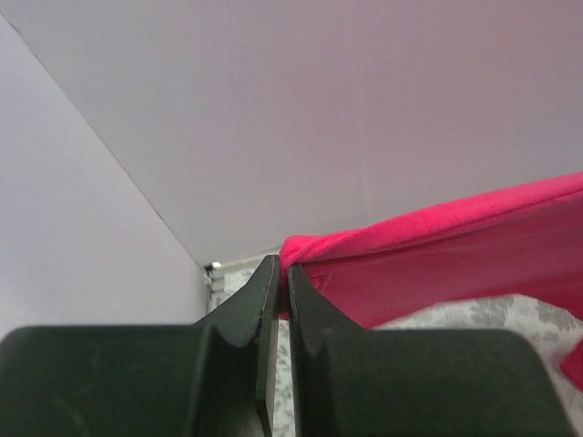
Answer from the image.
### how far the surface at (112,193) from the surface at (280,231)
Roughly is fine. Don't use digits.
three hundred twenty-six millimetres

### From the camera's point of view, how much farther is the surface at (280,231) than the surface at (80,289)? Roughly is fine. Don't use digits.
three hundred twenty-six millimetres

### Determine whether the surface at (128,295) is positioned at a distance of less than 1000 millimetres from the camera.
yes

